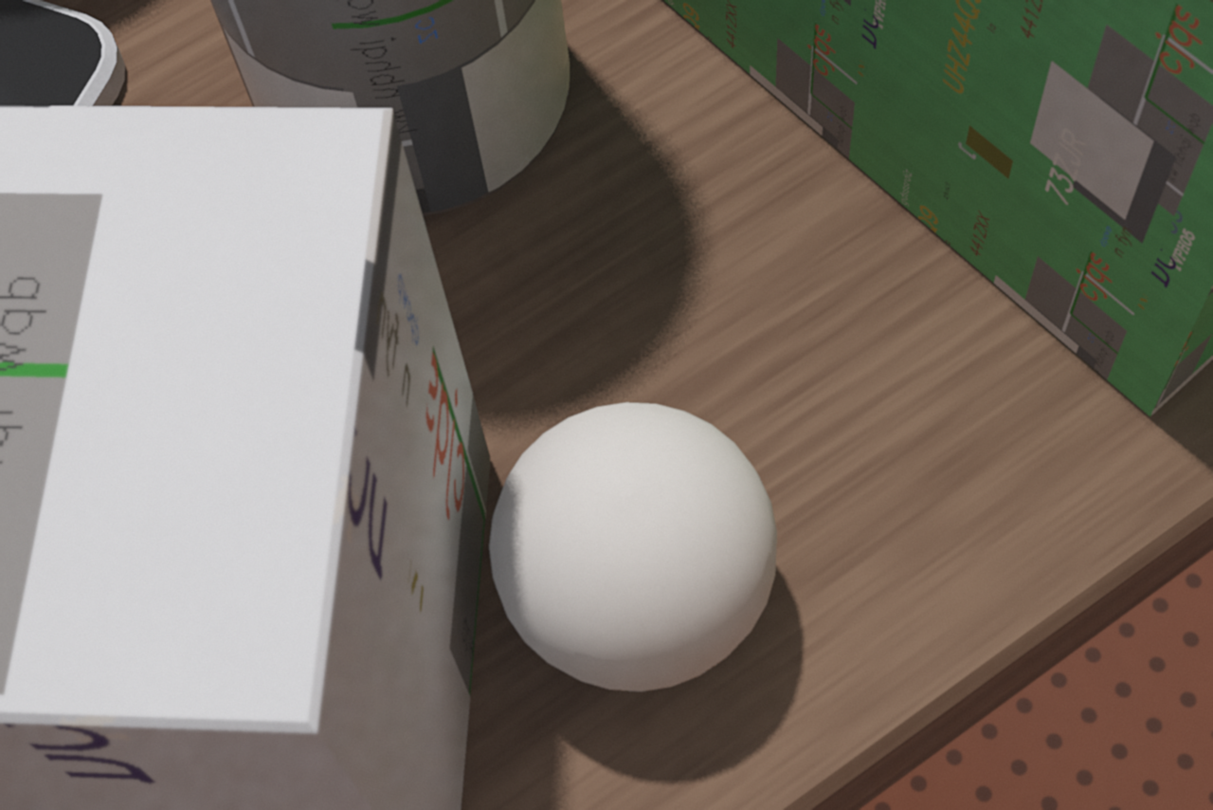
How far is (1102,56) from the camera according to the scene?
231 millimetres

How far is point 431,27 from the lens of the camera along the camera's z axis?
260 mm

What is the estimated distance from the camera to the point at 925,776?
99.9cm

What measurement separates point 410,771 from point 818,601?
7.7cm

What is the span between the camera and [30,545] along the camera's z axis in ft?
0.593

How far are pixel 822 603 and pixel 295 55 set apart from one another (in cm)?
11.0

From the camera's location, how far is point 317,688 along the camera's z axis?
17.3 cm

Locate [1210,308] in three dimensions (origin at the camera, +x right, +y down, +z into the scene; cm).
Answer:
(8.3, -1.3, 25.5)

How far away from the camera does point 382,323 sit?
7.81 inches

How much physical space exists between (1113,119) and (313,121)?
0.342 ft

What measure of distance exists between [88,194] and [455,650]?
8.6 centimetres

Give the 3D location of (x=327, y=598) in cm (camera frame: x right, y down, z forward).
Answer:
(-2.7, 1.9, 17.7)

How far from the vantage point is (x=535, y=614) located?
244mm

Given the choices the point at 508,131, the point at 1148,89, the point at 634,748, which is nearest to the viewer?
the point at 1148,89

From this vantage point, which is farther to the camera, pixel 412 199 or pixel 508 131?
pixel 508 131

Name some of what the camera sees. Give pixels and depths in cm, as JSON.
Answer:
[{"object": "ball", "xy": [633, 546], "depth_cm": 23.7}]

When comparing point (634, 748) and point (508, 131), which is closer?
point (634, 748)

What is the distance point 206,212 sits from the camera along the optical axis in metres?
0.196
